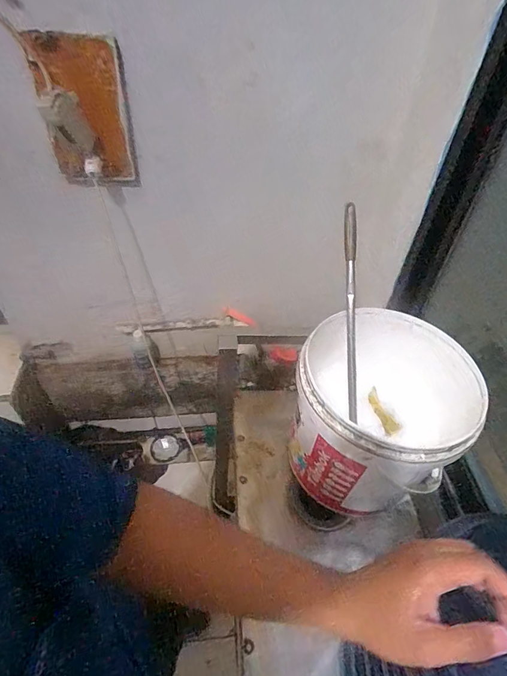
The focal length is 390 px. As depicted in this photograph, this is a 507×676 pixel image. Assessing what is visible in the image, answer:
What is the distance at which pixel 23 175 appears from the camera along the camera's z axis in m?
0.870

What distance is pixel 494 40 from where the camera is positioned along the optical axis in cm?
65.0

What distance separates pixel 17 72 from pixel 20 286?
23.26 inches

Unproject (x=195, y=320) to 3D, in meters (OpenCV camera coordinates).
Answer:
(-0.187, -0.057, 1.251)

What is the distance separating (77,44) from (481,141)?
721 mm

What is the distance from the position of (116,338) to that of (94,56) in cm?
78.9

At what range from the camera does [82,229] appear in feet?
3.145

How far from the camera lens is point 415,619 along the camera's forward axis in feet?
0.970

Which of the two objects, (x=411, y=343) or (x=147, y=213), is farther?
(x=147, y=213)

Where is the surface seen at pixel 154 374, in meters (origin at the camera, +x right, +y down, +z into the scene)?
(-0.344, 0.127, 1.350)

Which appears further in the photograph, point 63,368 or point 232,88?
point 63,368

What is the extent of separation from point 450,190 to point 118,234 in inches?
32.09

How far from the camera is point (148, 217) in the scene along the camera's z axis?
103.6 centimetres

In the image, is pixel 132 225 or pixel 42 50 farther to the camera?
pixel 132 225

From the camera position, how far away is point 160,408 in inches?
59.35

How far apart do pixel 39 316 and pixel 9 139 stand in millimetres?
528

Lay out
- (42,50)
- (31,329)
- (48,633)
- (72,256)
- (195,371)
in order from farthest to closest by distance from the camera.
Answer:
(195,371)
(31,329)
(72,256)
(42,50)
(48,633)

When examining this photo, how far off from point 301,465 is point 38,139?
0.844m

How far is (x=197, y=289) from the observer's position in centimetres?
122.4

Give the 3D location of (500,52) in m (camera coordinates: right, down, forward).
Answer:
(0.416, -0.481, 0.651)

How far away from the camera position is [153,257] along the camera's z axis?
114.1cm

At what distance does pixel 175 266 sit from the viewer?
117.6 centimetres

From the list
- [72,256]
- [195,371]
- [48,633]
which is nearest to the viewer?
[48,633]
